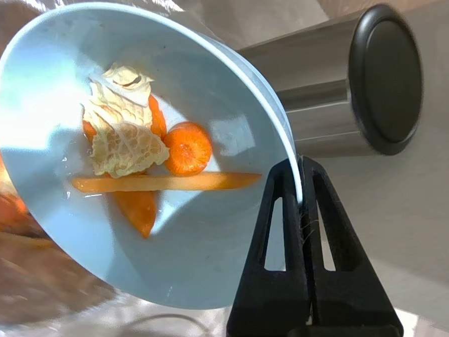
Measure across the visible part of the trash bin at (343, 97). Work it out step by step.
Actual size ≈ 19.1 cm
Edges: (320, 24), (362, 154)
Size in the image = √((362 - 320)² + (154 - 24)²) = 137 px
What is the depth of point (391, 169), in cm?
53.1
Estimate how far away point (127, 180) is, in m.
0.16
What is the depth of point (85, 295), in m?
0.22
